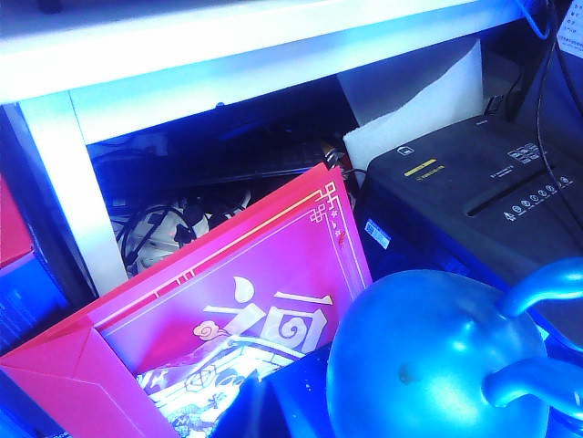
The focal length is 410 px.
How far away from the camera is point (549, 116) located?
72.5 cm

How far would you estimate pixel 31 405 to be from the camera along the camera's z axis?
44.3 centimetres

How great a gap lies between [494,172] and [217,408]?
0.523 m

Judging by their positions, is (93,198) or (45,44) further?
(93,198)

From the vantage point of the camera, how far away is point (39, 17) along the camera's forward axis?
1.143ft

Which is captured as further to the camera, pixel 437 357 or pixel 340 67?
pixel 340 67

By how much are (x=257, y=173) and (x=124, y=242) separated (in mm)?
256

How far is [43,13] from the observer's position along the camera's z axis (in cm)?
35.5

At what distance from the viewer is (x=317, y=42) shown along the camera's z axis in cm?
47.9

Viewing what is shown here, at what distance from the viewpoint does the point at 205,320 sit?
491mm

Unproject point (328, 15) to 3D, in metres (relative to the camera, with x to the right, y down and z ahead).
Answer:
(0.031, -0.221, 0.449)

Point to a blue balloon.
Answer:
[418, 357]

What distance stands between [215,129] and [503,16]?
534 mm

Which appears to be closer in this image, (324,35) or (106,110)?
(106,110)

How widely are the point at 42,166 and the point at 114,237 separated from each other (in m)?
0.114

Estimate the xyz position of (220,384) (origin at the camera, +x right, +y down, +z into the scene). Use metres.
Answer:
(-0.099, 0.209, 0.526)

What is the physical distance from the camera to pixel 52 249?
44.5 centimetres

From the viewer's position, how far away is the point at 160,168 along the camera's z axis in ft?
2.568
